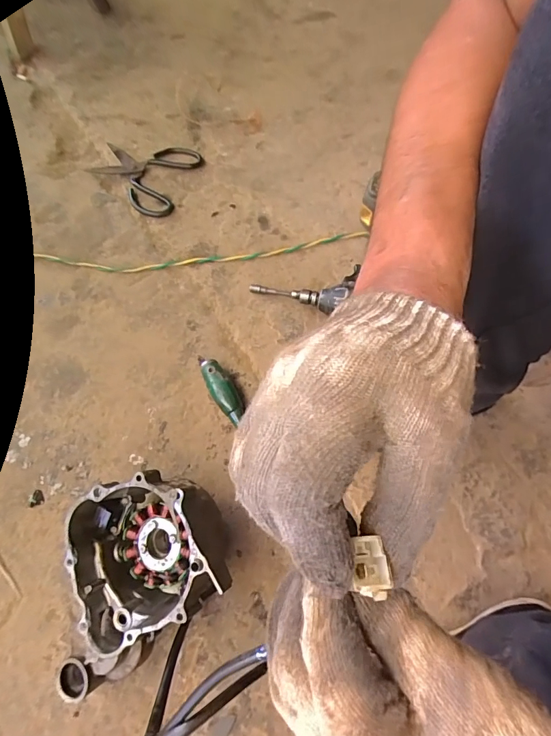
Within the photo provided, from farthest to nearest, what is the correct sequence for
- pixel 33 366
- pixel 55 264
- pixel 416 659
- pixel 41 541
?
pixel 55 264
pixel 33 366
pixel 41 541
pixel 416 659

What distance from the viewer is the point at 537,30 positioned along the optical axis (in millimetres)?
165

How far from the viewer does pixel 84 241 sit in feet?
2.156

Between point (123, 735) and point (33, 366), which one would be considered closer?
point (123, 735)

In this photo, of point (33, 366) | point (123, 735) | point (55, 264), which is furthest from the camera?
point (55, 264)

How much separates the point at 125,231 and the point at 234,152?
9.94 inches

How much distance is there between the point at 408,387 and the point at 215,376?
1.312 feet

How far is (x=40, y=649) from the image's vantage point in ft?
1.478

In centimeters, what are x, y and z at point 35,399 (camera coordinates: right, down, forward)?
(-33.5, 4.3, 56.3)

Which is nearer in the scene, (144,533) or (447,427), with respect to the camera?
(447,427)

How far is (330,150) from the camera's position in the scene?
746mm

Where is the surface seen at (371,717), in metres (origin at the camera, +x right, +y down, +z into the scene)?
(0.036, 0.132, 0.152)

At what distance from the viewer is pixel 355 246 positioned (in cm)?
65.8

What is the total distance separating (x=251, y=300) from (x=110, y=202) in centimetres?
31.4

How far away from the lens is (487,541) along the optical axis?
490 millimetres

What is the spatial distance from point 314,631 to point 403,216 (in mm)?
208

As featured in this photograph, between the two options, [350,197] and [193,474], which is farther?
[350,197]

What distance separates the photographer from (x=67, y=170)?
0.742m

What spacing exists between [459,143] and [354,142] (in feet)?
1.974

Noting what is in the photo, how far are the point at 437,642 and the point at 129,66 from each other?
1048 millimetres

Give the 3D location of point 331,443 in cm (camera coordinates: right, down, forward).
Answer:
(2.1, 2.8, 14.9)

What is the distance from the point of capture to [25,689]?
0.436m

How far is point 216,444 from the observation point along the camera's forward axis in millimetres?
536
